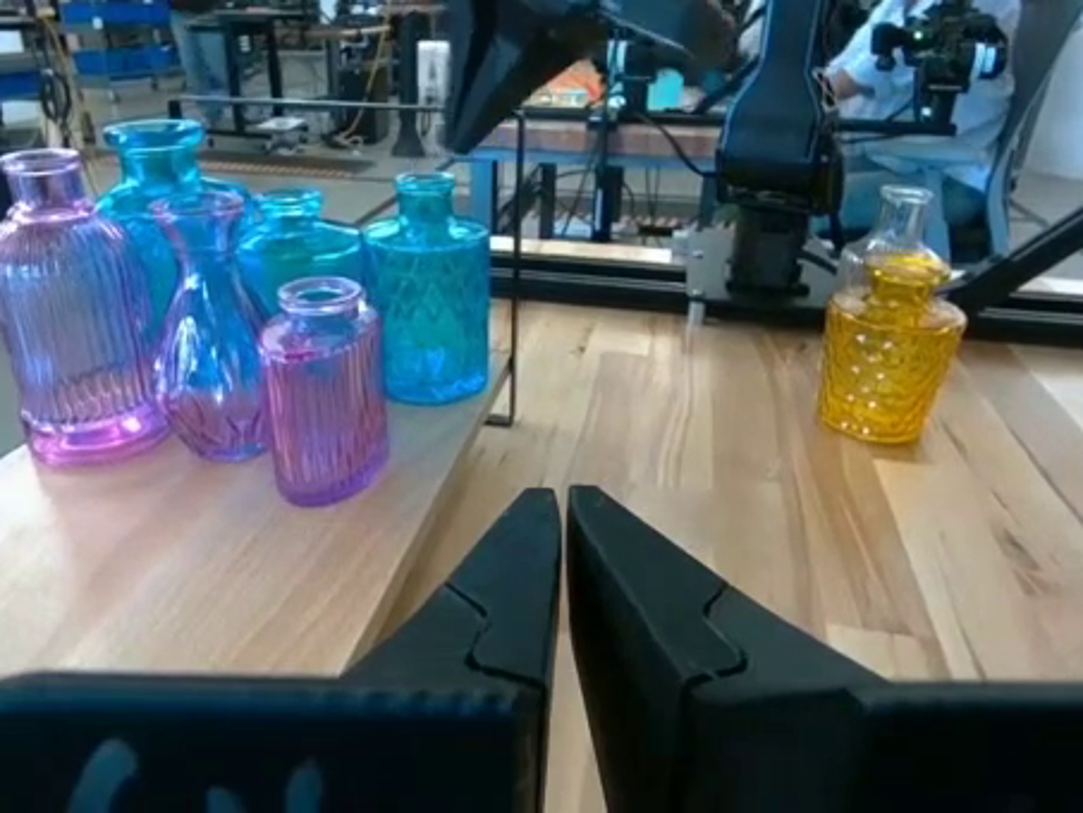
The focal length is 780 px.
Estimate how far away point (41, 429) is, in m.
0.34
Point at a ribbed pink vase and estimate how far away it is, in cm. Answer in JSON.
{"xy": [319, 343], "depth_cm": 29.0}
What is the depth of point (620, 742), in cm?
7.7
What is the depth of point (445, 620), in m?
0.07
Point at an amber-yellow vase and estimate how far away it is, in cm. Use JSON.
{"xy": [892, 326], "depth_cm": 42.9}
